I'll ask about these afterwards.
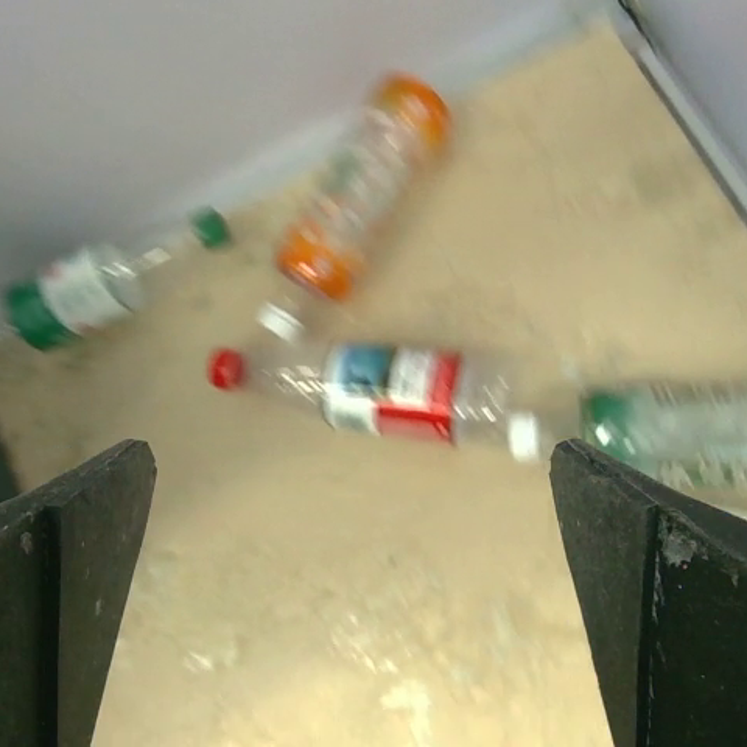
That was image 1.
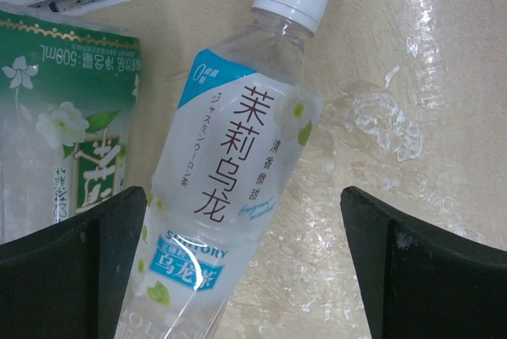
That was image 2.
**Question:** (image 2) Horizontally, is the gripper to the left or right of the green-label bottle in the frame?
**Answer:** Right

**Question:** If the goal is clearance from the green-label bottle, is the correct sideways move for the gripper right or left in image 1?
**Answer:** Left

